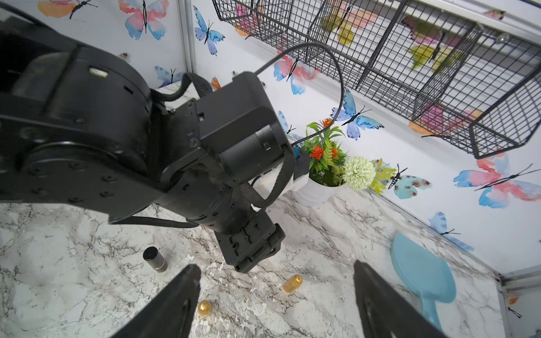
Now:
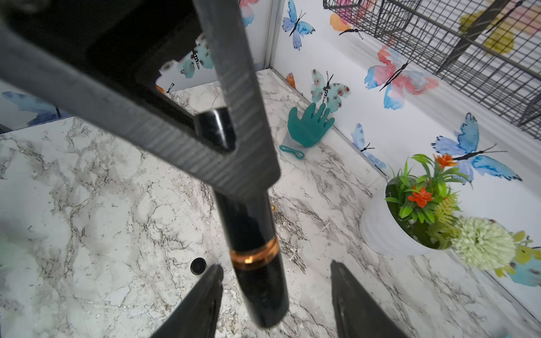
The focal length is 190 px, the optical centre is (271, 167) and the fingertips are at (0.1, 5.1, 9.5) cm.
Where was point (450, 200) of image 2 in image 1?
[336, 150]
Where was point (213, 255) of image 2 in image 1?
[167, 249]
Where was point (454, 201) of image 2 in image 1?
[339, 150]
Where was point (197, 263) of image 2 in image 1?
[148, 252]
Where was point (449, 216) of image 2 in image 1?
[336, 160]
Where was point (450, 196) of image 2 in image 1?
[336, 147]
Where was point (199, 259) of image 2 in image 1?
[149, 248]
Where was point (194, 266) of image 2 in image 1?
[145, 254]
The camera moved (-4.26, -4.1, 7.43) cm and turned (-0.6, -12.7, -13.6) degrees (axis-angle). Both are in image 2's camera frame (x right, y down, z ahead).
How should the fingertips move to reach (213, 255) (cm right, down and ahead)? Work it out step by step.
In image 1: (167, 249)
Lens distortion: small
With the camera's turn undone = (167, 249) rotated by (0.6, 12.7, 13.6) degrees = (203, 220)
Disparity in y = 220 − 255 = -35 px
Pixels from centre = 220 − 167 = 53 px
Depth = (focal length × move down − pixels from centre × move ahead) ÷ disparity = (190 × (-4.1) − 53 × 7.43) ÷ (-35) = (-779 − 393.79) ÷ (-35) = -1172.79 ÷ (-35) = 33.5 cm
Right of the camera ≈ -10.3 cm
Down from the camera ≈ 14.4 cm
Offset = (right, down, depth) − fingertips = (-10.3, 14.4, 33.5) − (0.1, 5.1, 9.5) = (-10.4, 9.3, 24.0) cm
If I closed now, would that point be between the fingertips? no
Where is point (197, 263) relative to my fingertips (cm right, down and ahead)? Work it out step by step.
In image 1: (148, 252)
Lens distortion: small
With the camera's turn undone = (148, 252) rotated by (0.6, 12.7, 13.6) degrees = (187, 217)
Disparity in y = 217 − 263 = -46 px
Pixels from centre = 217 − 167 = 50 px
Depth = (focal length × move down − pixels from centre × move ahead) ÷ disparity = (190 × (-4.1) − 50 × 7.43) ÷ (-46) = (-779 − 371.5) ÷ (-46) = -1150.5 ÷ (-46) = 25.0 cm
Right of the camera ≈ -9.8 cm
Down from the camera ≈ 11.8 cm
Offset = (right, down, depth) − fingertips = (-9.8, 11.8, 25.0) − (0.1, 5.1, 9.5) = (-9.9, 6.7, 15.5) cm
If I closed now, would that point be between the fingertips? no
